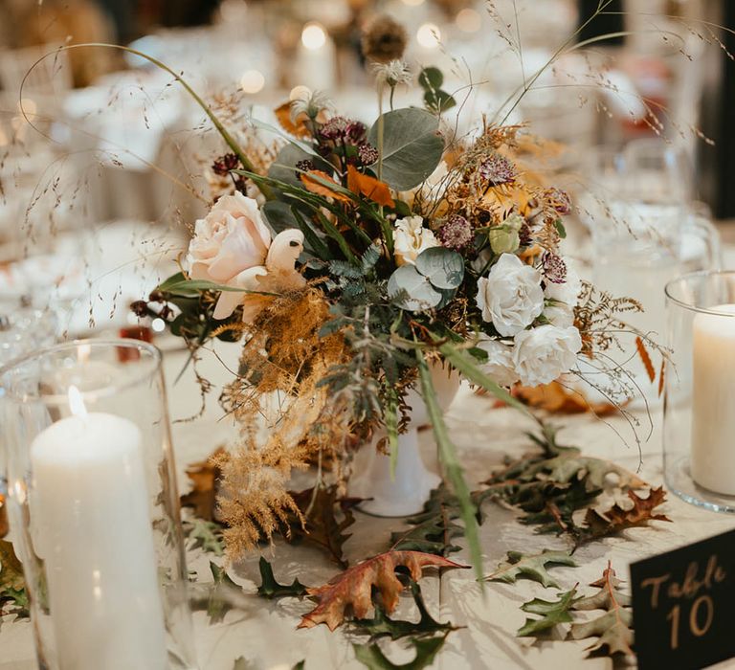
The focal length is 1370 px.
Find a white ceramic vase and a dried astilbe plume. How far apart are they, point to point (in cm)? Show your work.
White ceramic vase: pixel (408, 461), depth ≈ 112.1 cm
Dried astilbe plume: pixel (280, 414), depth ≈ 98.6 cm
Gap in the image plane ≈ 10.7 cm
Depth gap = 112.1 − 98.6 = 13.5 cm
Total distance = √(gap in the image plane² + depth gap²) = √(10.7² + 13.5²) = 17.2 cm
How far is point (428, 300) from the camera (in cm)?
98.5
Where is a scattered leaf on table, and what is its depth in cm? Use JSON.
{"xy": [364, 586], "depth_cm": 98.3}
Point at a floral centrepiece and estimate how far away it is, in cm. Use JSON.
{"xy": [373, 289], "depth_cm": 99.6}
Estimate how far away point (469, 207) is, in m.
1.015
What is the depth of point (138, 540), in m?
0.879
